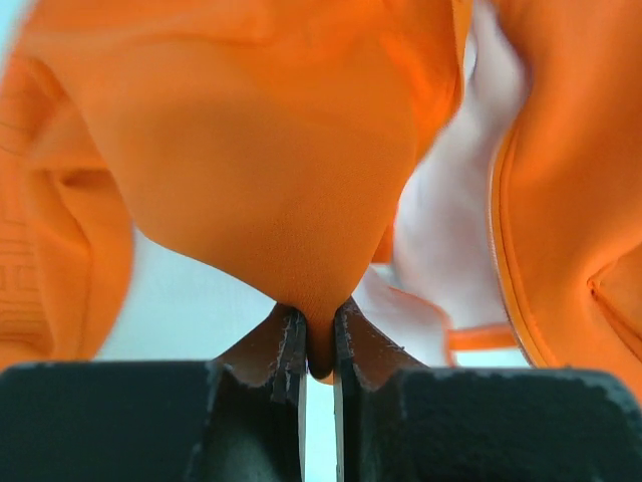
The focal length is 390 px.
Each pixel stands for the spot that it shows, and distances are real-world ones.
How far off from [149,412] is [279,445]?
0.041 m

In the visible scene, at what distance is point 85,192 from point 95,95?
14.3 cm

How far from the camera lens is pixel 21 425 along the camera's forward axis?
0.102 feet

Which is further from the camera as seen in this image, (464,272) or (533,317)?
(464,272)

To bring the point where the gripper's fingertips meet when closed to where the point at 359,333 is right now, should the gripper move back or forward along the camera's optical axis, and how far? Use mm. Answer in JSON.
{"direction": "back", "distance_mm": 55}

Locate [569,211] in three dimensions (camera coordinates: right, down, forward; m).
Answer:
(0.167, -0.023, 0.262)

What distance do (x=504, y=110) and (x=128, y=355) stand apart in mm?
385

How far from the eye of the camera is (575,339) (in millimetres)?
251

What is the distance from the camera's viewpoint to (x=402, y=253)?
1.157ft

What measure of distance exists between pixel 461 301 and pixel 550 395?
33.8 cm

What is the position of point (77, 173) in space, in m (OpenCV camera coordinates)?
(-0.201, -0.059, 0.321)

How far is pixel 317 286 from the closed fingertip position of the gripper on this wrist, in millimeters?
13

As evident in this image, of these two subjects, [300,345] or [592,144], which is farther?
[592,144]

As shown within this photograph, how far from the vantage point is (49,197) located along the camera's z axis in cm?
31.9

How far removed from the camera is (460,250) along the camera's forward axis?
34.2cm

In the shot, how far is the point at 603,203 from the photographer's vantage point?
252 mm

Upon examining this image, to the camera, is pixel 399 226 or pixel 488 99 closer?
pixel 488 99

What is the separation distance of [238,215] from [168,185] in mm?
42

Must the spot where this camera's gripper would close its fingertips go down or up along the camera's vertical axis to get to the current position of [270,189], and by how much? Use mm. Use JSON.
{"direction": "up", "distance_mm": 44}

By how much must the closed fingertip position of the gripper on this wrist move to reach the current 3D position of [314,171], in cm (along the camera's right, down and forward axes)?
(-0.3, -5.3, 3.8)

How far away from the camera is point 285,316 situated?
0.107 m

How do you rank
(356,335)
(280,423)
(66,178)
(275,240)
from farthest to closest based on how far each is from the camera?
1. (66,178)
2. (275,240)
3. (356,335)
4. (280,423)

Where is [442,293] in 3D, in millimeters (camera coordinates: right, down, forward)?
(109, 44, 353)

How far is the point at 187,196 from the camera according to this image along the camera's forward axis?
186 mm

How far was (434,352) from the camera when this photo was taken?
348mm

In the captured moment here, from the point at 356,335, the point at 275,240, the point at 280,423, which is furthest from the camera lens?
the point at 275,240

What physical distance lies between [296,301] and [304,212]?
65 millimetres
